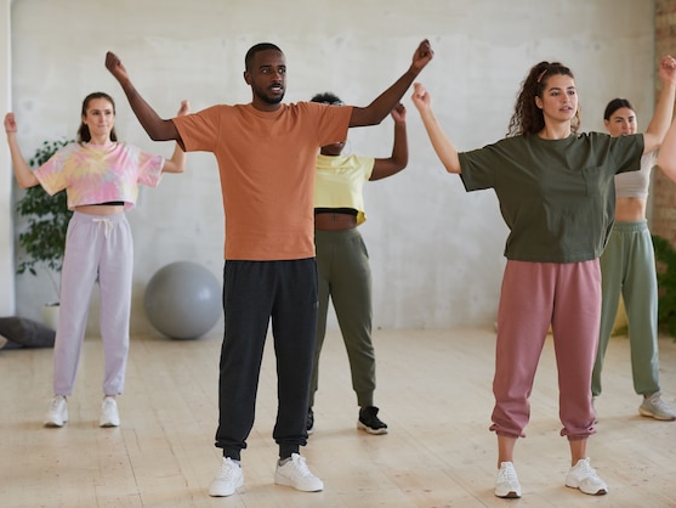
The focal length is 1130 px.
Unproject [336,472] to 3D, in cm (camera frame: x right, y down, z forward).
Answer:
(0, 86, 444)

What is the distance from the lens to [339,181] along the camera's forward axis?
4.88 meters

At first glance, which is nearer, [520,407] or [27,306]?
[520,407]

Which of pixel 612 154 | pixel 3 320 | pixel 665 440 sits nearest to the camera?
pixel 612 154

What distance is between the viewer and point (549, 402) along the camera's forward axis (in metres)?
5.80

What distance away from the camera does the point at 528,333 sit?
4.03m

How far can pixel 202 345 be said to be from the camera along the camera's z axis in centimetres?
778

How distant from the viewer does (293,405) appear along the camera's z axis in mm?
4162

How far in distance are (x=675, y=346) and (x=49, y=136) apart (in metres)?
4.62

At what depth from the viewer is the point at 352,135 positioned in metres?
8.59

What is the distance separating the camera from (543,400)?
19.2ft

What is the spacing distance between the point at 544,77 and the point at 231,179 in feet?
3.85

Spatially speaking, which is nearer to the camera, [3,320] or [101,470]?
[101,470]

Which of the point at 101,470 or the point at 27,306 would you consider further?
the point at 27,306

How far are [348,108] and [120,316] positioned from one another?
190 cm

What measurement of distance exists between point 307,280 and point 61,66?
464cm

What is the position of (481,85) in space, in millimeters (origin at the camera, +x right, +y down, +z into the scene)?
(1109, -1302, 8731)

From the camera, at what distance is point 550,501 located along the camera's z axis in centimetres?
404

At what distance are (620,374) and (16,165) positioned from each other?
11.8 ft

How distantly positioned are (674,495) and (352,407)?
6.38ft

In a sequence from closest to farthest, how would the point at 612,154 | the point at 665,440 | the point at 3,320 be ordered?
the point at 612,154 < the point at 665,440 < the point at 3,320

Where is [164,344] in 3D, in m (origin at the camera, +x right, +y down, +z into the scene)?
(-1.20, 0.62, 7.81)

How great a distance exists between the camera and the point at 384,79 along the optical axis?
8.55 metres
